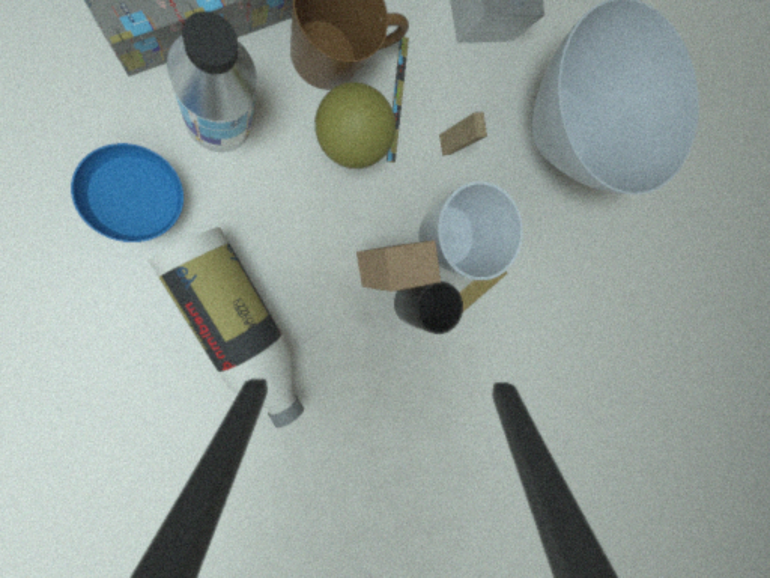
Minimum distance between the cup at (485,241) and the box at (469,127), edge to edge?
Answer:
0.041 metres
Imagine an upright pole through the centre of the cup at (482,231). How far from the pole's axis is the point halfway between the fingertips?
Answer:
0.201 metres
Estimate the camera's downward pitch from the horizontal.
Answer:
70°
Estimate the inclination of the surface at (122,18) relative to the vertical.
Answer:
90°
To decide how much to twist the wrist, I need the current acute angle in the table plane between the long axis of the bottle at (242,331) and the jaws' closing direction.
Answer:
61°
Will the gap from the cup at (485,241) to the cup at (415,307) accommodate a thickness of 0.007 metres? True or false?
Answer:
True
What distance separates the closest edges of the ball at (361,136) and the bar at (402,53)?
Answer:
0.019 metres
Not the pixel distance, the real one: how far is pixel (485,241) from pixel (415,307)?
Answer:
0.126 metres
